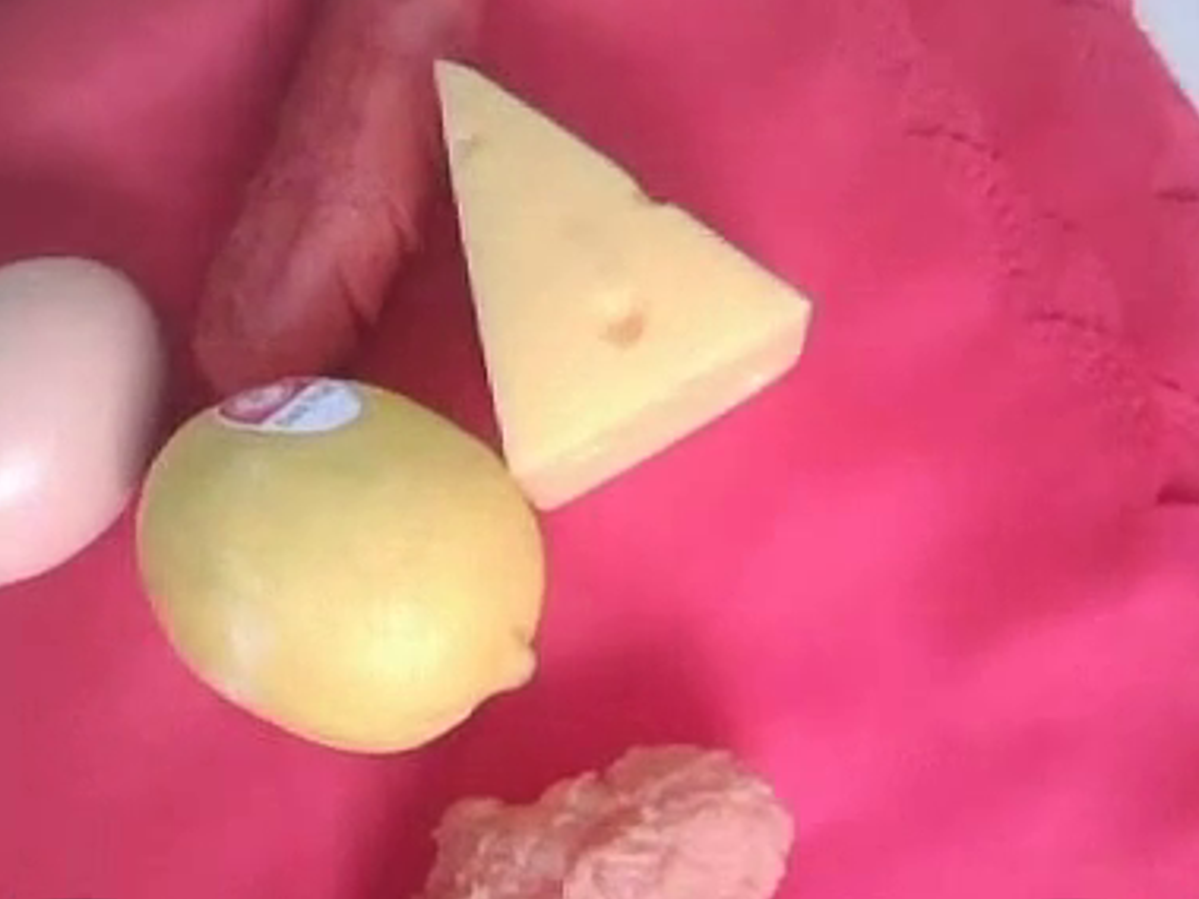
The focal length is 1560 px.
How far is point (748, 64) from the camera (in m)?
0.260
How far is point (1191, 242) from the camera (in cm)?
23.3
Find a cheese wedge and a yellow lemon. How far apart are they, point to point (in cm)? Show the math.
Cheese wedge: at (631, 327), depth ≈ 22.8 cm
Yellow lemon: at (336, 549), depth ≈ 20.9 cm
Gap across the image ≈ 5.2 cm
Depth gap = 22.8 − 20.9 = 1.9 cm
Straight-line distance = √(gap across the image² + depth gap²) = √(5.2² + 1.9²) = 5.5 cm
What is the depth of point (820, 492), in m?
0.247
